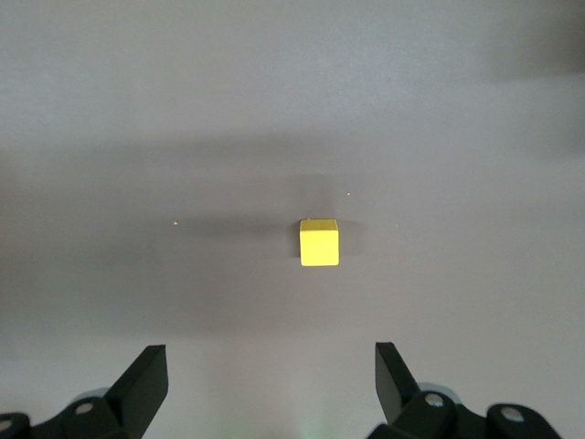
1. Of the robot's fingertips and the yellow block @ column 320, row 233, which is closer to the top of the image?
the yellow block @ column 320, row 233
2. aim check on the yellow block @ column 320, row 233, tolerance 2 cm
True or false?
false
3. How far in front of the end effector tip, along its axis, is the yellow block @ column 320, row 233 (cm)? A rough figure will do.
29 cm
